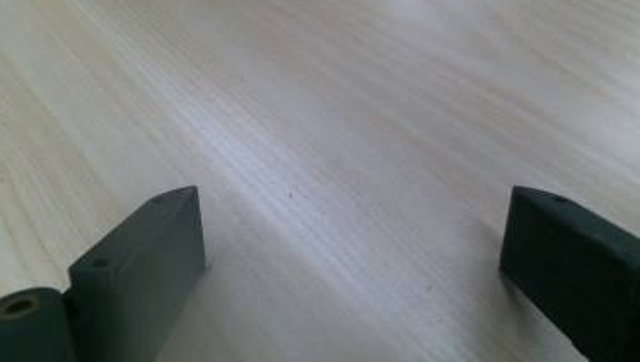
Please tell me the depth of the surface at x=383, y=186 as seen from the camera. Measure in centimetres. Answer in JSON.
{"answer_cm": 11.4}
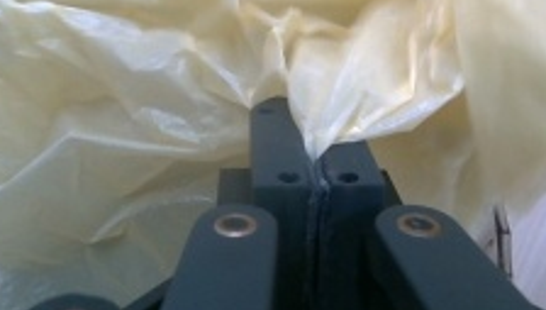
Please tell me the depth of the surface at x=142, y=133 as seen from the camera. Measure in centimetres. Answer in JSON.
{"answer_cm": 13.3}
